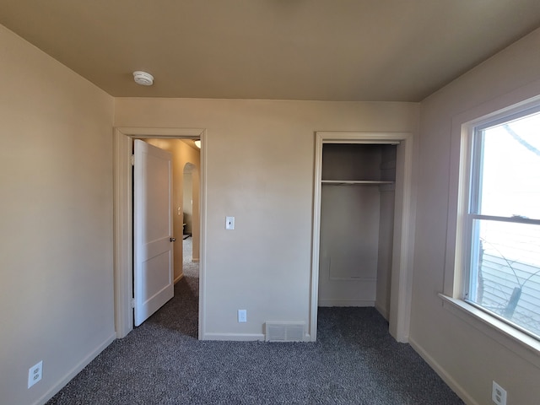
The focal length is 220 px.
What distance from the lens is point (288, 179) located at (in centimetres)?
211

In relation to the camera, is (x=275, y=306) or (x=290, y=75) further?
(x=275, y=306)

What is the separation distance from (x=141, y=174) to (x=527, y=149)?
9.98 feet

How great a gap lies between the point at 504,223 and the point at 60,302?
309cm

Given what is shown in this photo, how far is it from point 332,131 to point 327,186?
2.99 feet

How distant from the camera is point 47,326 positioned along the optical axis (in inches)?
58.7

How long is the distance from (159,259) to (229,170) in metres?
1.53

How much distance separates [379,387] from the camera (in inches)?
64.9

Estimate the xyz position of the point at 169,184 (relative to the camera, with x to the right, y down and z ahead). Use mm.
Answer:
(-1321, -238, 2857)

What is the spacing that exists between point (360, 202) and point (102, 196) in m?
2.85

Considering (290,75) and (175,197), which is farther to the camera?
(175,197)

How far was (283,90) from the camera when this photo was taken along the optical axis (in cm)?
190

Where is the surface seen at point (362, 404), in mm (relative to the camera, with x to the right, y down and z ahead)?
(639, 1398, 1509)

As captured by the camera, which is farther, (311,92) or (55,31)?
(311,92)

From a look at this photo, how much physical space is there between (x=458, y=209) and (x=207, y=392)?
2291 millimetres

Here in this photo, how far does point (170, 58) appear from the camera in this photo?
147cm

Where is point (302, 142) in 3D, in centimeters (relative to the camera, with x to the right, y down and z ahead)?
(31, -58, 210)

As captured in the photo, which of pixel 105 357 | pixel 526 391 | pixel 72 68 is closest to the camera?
pixel 526 391

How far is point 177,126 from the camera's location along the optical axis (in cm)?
209

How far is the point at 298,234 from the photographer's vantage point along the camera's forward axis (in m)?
2.13

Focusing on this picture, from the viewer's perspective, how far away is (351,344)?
2119mm

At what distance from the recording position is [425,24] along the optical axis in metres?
1.14

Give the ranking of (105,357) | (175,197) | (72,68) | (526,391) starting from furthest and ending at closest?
(175,197) > (105,357) > (72,68) > (526,391)
